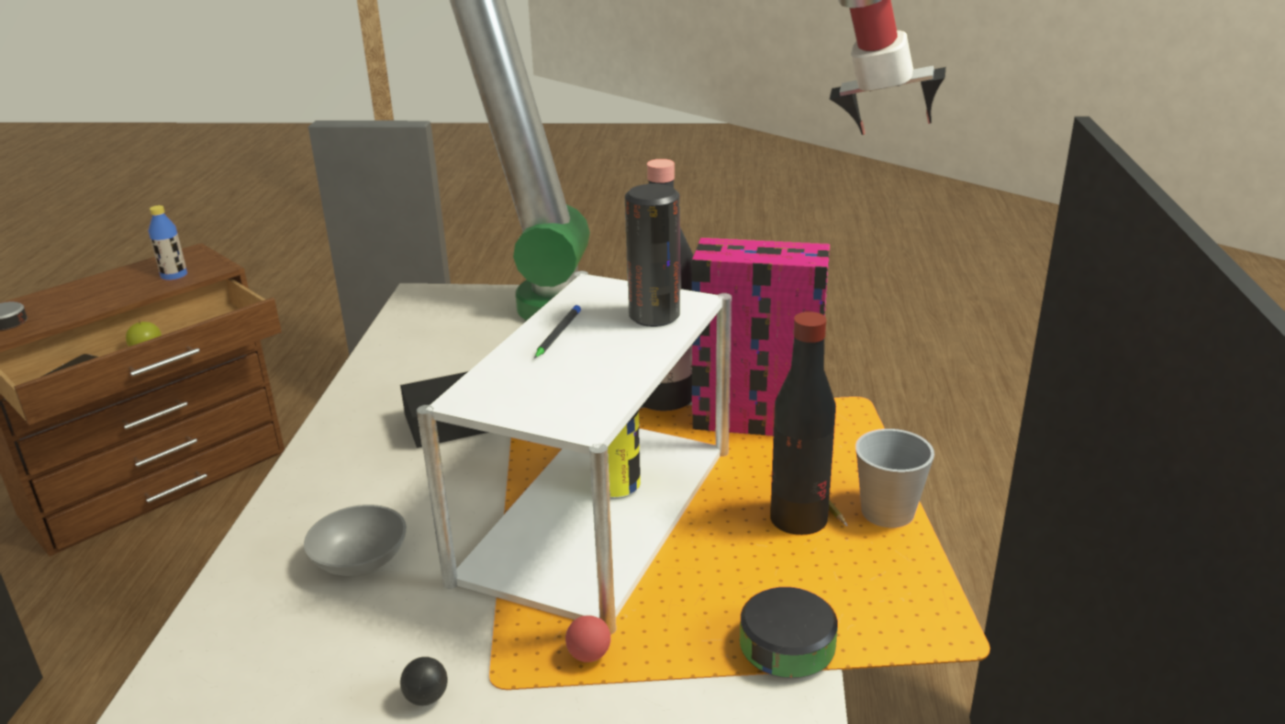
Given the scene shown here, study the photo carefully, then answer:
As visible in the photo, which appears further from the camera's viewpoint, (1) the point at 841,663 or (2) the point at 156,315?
(2) the point at 156,315

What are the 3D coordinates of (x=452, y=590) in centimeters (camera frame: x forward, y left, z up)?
(101.8, 18.3, -22.0)

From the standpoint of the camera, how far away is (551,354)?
1.012 metres

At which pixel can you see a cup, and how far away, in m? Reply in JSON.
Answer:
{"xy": [888, 486], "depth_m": 1.049}

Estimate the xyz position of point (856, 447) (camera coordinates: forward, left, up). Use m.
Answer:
(1.073, -0.218, -0.087)

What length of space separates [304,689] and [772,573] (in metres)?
0.440

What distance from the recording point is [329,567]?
1008mm

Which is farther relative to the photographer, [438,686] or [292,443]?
[292,443]

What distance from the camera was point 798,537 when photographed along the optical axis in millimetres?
1072

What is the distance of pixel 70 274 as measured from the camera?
13.001 feet

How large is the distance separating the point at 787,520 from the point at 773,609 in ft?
0.511

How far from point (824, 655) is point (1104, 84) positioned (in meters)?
3.767

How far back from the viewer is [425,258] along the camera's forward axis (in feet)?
8.861

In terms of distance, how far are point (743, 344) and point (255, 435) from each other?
195.6 cm

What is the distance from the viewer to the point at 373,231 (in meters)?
2.678

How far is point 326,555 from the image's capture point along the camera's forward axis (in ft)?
3.467

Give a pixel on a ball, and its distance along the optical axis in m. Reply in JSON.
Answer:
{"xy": [423, 681], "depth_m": 0.870}

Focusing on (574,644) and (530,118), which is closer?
(574,644)

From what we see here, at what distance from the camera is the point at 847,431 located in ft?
4.078
